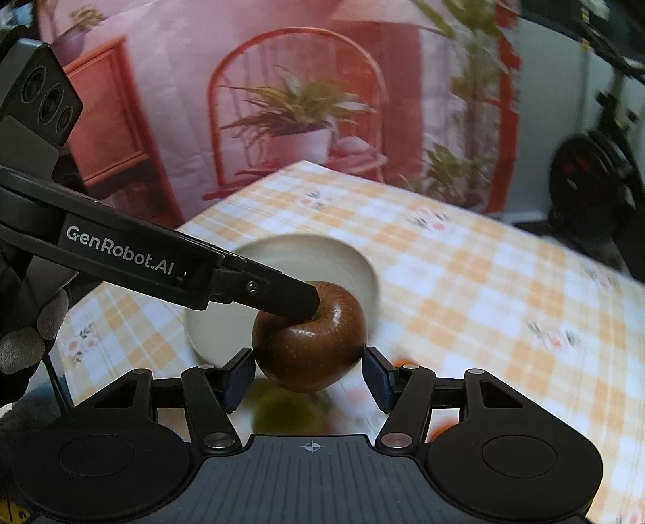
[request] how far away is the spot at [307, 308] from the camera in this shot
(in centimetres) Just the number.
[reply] 13.0
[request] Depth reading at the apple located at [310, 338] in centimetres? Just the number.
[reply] 13.0
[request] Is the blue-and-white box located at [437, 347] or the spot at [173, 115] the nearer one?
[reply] Not found
